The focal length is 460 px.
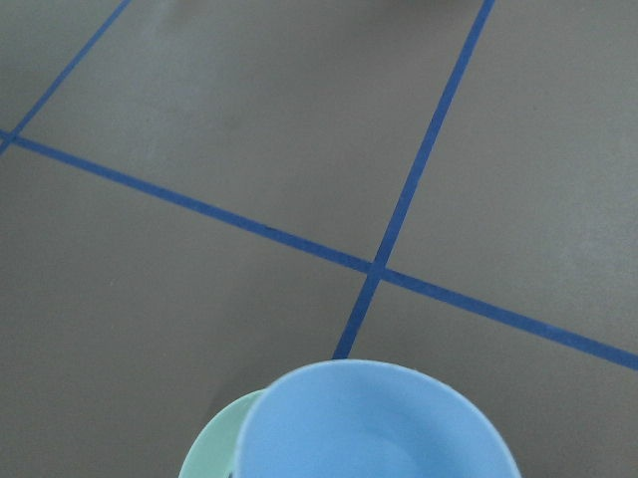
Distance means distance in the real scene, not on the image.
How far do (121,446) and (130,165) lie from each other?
0.808ft

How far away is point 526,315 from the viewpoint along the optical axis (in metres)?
0.318

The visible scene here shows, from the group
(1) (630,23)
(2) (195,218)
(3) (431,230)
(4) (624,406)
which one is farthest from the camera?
(1) (630,23)

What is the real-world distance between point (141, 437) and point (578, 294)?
1.048ft

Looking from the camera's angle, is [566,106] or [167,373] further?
[566,106]

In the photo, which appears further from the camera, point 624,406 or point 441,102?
point 441,102

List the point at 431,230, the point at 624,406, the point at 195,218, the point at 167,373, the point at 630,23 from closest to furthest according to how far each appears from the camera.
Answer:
the point at 624,406 → the point at 167,373 → the point at 431,230 → the point at 195,218 → the point at 630,23

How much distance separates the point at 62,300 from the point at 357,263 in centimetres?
24.3

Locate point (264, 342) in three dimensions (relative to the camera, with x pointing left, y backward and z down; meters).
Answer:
(0.040, -0.335, 0.077)

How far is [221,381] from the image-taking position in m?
0.326

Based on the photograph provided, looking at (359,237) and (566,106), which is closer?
(359,237)

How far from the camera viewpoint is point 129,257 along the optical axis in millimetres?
386

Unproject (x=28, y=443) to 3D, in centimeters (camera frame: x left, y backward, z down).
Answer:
(20.7, -32.5, 14.7)

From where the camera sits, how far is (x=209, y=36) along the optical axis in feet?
1.653

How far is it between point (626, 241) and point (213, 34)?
1.452ft

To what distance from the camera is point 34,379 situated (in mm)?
347

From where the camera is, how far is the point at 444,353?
31.4cm

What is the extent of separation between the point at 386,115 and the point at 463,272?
6.47 inches

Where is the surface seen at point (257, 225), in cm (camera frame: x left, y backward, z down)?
(5.1, -38.1, -1.0)

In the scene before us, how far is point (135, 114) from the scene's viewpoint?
46.6 centimetres

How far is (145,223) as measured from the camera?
400 millimetres

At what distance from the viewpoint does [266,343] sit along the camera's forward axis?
335mm

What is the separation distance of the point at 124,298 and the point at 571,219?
354mm
